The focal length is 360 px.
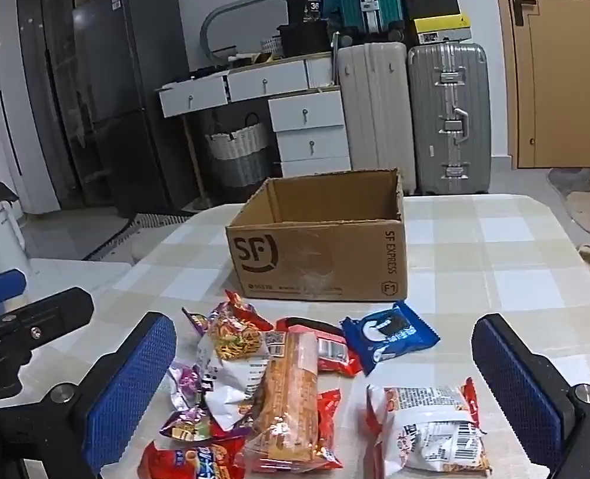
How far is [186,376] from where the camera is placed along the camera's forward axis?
0.907 ft

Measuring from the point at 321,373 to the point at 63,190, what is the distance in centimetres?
285.3

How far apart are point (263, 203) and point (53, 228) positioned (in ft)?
8.860

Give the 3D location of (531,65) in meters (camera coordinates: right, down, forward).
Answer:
(1.296, -0.952, 1.504)

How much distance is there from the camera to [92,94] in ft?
6.147

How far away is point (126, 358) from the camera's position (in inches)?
3.28

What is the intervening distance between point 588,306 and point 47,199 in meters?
3.327

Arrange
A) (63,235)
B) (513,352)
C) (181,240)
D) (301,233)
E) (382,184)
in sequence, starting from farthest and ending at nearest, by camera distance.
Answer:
(63,235) → (181,240) → (382,184) → (301,233) → (513,352)

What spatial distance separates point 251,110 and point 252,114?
2.0 centimetres

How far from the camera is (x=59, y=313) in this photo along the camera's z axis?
12.7cm

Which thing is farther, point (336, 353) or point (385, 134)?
point (385, 134)

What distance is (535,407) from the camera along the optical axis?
0.209 ft

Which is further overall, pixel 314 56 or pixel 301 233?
pixel 314 56

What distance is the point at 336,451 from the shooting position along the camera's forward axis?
0.244 metres

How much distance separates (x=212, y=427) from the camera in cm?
24.1

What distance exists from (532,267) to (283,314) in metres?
0.311

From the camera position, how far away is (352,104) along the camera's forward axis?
58.08 inches

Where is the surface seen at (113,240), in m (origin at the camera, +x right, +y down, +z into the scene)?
(-1.071, 0.017, 1.934)

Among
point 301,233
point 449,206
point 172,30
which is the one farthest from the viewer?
point 172,30

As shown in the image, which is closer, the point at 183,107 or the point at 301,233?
the point at 301,233

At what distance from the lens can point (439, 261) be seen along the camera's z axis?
17.18 inches

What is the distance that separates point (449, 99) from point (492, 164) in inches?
28.79

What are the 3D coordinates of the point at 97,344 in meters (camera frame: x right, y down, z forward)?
(-0.256, 0.138, 0.403)
